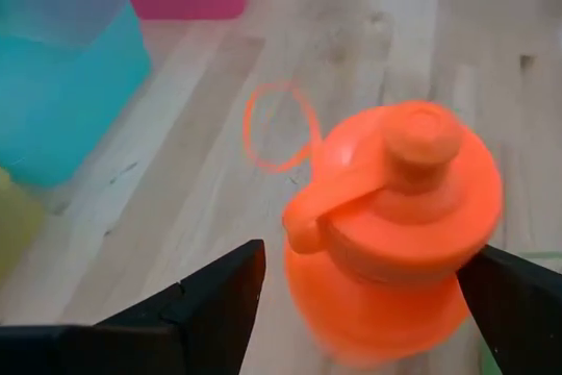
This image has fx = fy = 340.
**Question:** Pulling the teal bin near column 62, row 30 toward the side edge of the photo it's closest to: right or left?
**Answer:** left

**Question:** Which way should the camera pan to bring the teal bin near column 62, row 30 to the middle of the frame: left or right?
**Answer:** left

**Question:** Is the claim 'the orange plastic squeeze bottle near column 391, row 218 is not on the right side of the photo' correct?
**Answer:** no

